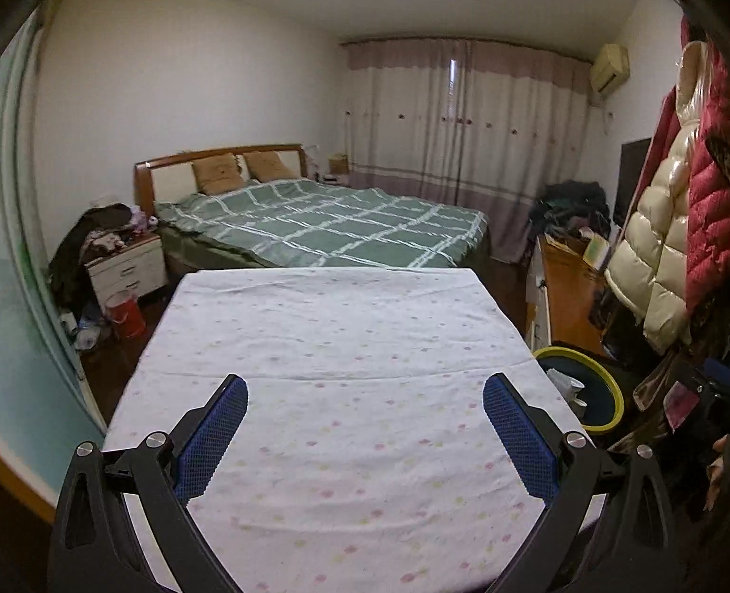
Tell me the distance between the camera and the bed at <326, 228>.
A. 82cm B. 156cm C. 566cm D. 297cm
B
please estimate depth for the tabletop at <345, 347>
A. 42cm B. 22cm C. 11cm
A
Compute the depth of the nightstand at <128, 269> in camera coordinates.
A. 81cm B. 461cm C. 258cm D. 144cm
D
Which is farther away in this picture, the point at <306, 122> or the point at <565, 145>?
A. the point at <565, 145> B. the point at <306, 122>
B
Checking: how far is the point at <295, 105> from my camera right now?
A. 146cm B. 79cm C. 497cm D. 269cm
D
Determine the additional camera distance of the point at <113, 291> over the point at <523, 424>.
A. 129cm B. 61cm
A
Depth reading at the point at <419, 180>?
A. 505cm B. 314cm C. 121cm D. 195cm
B
